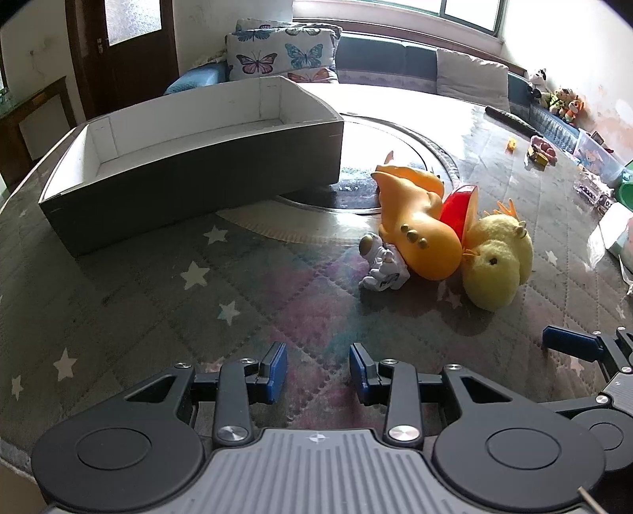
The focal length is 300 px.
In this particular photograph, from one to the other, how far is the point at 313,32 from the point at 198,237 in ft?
5.098

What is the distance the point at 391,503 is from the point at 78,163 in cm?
36.7

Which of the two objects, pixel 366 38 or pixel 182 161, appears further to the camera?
pixel 366 38

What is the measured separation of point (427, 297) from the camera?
0.646ft

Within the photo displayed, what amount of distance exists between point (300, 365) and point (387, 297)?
7.5 centimetres

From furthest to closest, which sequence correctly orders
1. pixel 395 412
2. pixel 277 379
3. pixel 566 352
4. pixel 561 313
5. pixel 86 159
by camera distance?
1. pixel 86 159
2. pixel 561 313
3. pixel 566 352
4. pixel 277 379
5. pixel 395 412

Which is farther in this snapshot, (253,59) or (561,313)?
(253,59)

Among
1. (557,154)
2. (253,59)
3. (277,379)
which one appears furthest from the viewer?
(253,59)

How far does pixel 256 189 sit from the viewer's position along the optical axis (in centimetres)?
24.0

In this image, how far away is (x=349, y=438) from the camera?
0.190 feet

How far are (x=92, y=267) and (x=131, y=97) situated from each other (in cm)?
221.3

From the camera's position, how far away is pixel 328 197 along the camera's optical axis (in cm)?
26.6

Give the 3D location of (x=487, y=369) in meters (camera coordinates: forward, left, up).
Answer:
(0.164, -0.110, -0.060)

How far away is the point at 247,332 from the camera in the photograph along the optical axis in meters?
0.174

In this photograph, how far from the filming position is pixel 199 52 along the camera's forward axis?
52.20 inches

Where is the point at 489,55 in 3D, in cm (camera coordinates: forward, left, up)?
(157.5, -139.1, 182.5)

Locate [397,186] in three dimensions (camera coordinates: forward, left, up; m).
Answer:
(0.210, -0.059, 0.069)

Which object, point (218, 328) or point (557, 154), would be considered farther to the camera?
point (557, 154)

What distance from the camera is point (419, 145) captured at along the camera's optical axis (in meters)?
0.357

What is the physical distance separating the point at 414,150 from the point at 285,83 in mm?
188

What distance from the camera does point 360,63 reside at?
142.7 cm

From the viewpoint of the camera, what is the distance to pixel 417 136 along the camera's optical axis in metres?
0.374

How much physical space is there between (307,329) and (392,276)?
0.063 meters
